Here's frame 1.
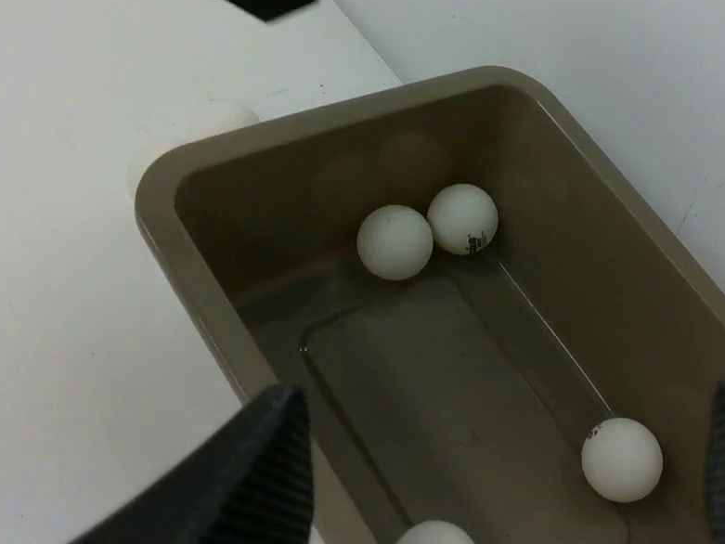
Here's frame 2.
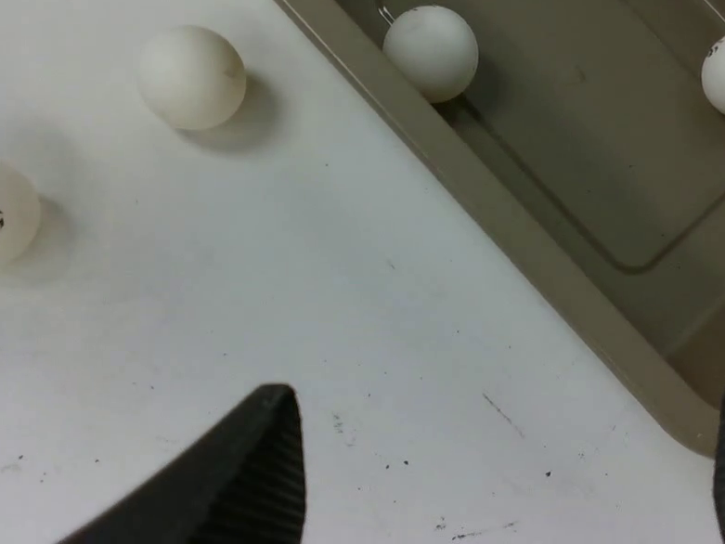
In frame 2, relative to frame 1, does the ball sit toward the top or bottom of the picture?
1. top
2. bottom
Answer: 1
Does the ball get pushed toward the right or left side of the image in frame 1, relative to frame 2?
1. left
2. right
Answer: 2
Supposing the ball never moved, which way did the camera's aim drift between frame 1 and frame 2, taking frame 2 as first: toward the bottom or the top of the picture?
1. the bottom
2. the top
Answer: 2
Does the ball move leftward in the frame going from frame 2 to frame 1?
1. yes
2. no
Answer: 2
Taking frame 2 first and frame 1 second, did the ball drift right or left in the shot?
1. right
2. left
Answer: 1
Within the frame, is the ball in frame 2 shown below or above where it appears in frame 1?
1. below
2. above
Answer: 2
